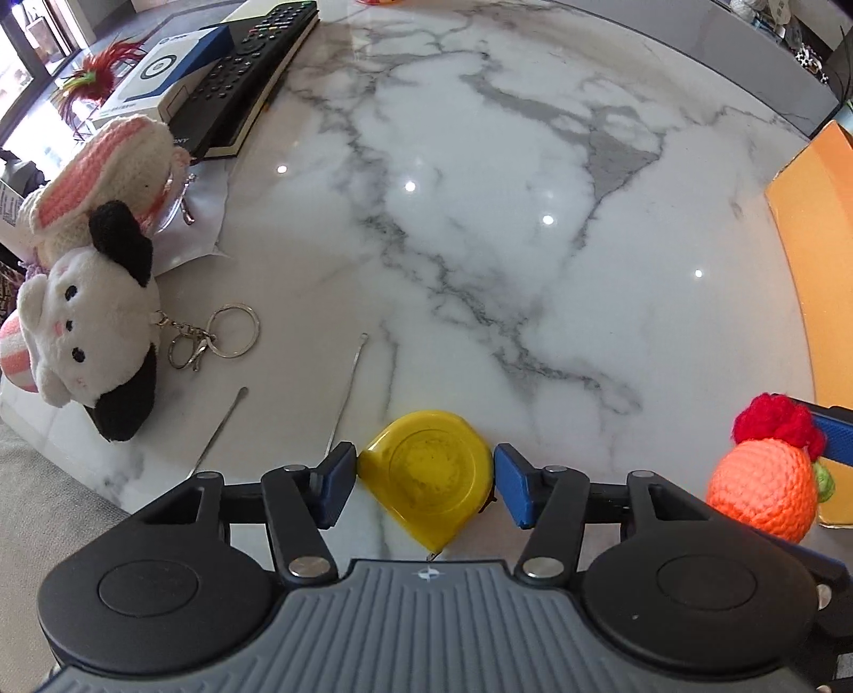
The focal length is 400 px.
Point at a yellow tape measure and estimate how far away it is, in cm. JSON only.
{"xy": [426, 471], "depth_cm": 14.4}
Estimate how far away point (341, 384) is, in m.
0.184
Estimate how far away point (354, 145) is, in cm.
22.3
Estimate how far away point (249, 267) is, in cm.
19.8
